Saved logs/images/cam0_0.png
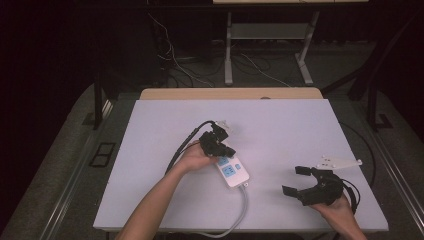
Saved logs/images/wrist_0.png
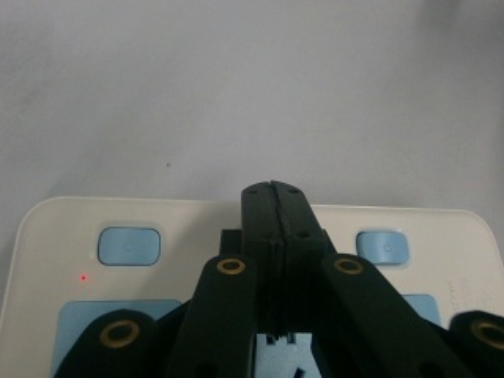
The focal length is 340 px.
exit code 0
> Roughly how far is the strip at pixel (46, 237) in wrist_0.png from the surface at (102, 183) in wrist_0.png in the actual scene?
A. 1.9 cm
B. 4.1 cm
B. 4.1 cm
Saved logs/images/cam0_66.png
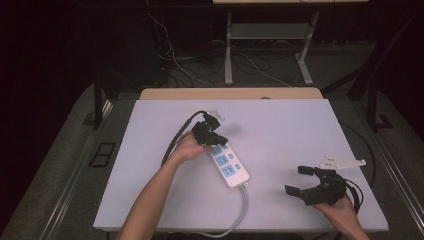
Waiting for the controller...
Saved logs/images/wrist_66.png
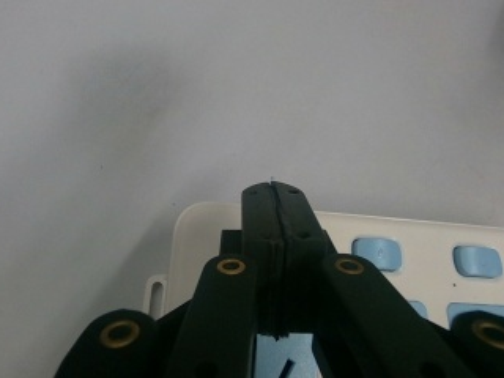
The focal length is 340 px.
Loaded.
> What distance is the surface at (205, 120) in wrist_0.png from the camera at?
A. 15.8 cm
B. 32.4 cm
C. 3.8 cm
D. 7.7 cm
A. 15.8 cm
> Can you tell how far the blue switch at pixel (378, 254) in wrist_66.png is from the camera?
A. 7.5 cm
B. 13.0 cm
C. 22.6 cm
B. 13.0 cm
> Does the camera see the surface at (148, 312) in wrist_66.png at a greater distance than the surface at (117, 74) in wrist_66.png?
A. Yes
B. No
B. No
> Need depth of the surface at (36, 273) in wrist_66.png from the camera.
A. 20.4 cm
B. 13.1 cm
B. 13.1 cm
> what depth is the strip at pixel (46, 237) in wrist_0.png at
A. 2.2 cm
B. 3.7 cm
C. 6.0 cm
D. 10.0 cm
D. 10.0 cm
